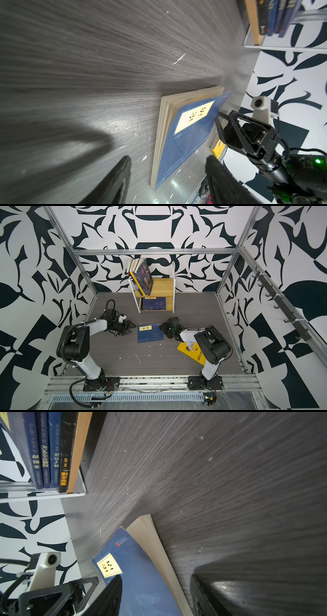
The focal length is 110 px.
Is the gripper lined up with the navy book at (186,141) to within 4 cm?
No.
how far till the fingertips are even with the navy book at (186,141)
7.5 cm.
